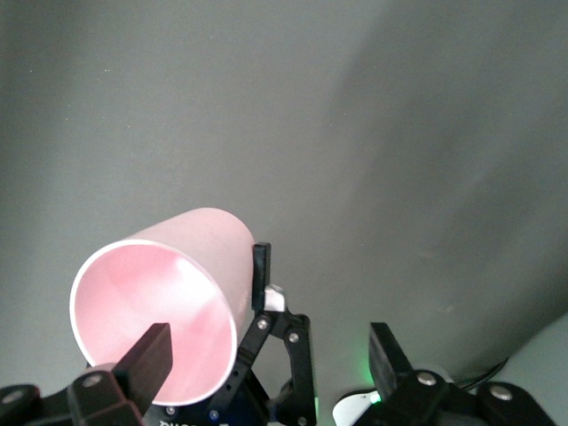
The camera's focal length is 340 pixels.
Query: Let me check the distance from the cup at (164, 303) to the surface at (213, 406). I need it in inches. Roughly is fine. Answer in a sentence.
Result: The vector from the cup at (164, 303) to the surface at (213, 406) has a length of 3 inches.
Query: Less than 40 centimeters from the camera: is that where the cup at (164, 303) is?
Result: yes
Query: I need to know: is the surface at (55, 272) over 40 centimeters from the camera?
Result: yes
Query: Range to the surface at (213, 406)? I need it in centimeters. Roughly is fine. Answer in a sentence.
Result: The distance from the camera to the surface at (213, 406) is 21 centimeters.
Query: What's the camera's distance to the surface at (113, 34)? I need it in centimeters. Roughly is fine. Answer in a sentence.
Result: The range from the camera to the surface at (113, 34) is 46 centimeters.
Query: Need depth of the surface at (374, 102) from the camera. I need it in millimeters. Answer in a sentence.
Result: The z-distance from the camera to the surface at (374, 102) is 509 millimeters.
